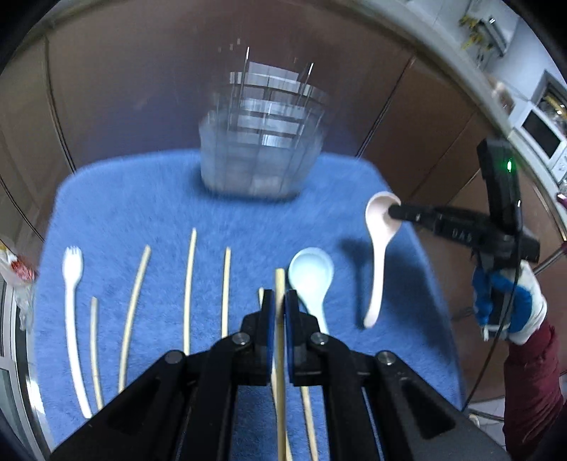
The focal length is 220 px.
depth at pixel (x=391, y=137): 38 centimeters
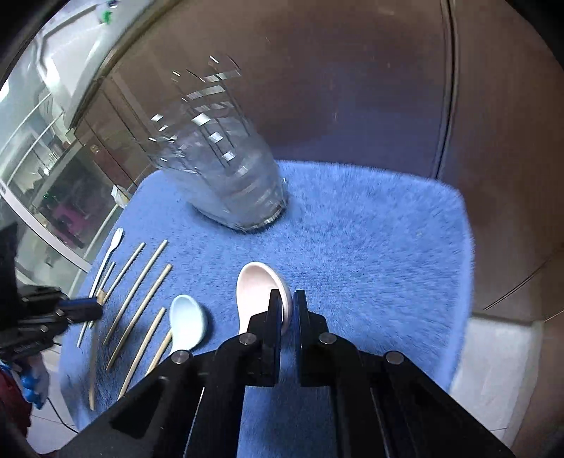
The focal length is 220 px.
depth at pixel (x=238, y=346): 7 centimeters
